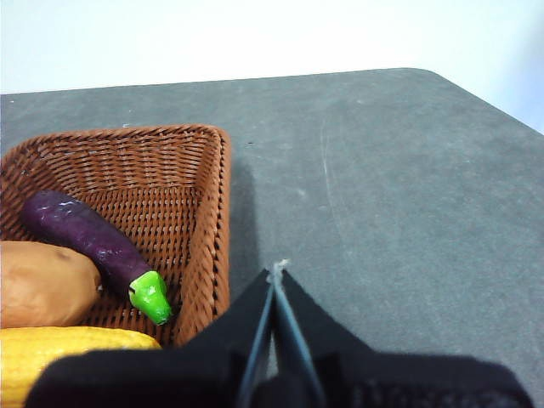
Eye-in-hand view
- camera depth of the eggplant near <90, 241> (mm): 260
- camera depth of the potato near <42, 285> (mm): 210
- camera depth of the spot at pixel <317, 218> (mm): 353
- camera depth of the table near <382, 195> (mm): 383
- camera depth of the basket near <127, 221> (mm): 341
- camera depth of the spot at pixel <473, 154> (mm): 448
